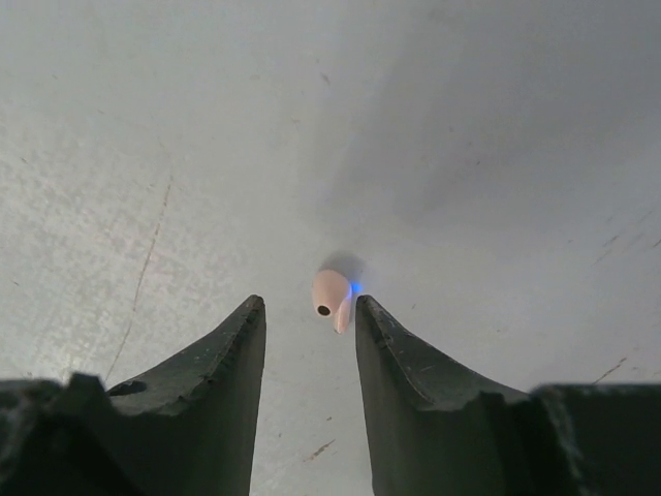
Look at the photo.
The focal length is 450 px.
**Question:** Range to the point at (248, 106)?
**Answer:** 0.151 m.

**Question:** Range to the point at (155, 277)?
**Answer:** 0.184 m.

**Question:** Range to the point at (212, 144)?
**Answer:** 0.157 m.

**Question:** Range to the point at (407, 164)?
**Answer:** 0.161 m.

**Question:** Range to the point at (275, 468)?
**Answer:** 0.241 m.

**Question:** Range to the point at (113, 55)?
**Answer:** 0.143 m.

